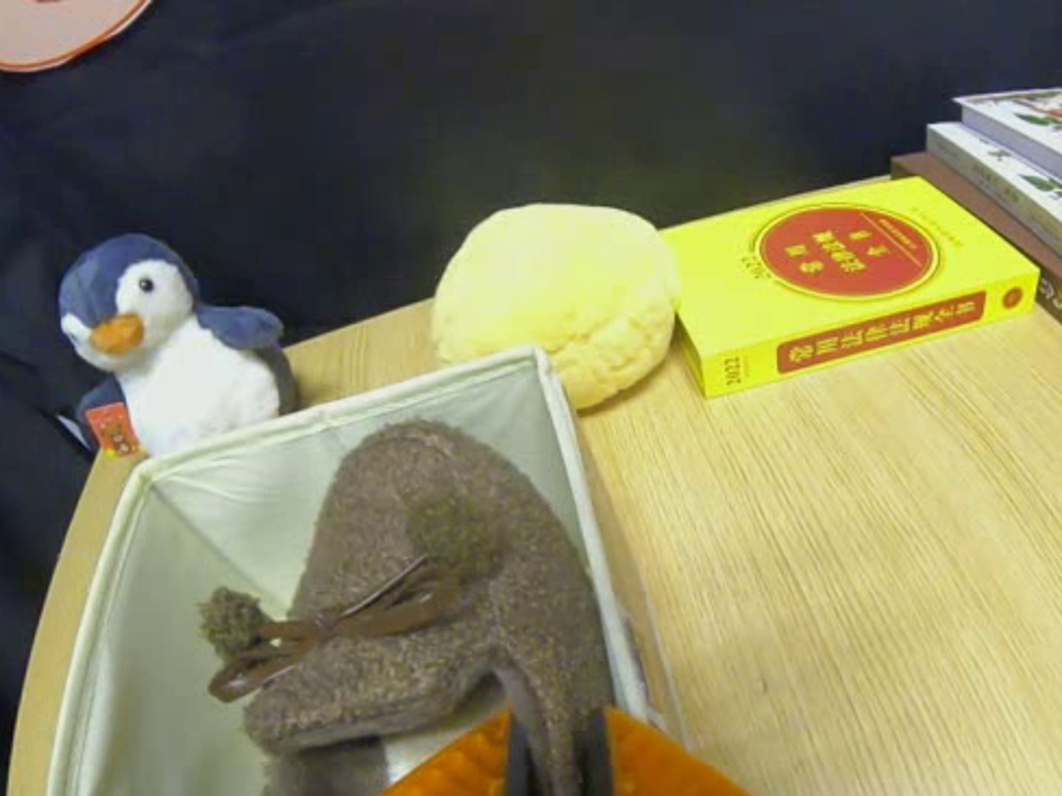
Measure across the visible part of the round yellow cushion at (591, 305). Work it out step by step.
Real size ≈ 14.5 cm
Endpoints: (452, 258), (670, 332)
Size in the image = sqrt((670 - 452)^2 + (332 - 258)^2) = 230 px
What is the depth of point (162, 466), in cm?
27.6
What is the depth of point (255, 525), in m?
0.31
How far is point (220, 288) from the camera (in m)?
0.69
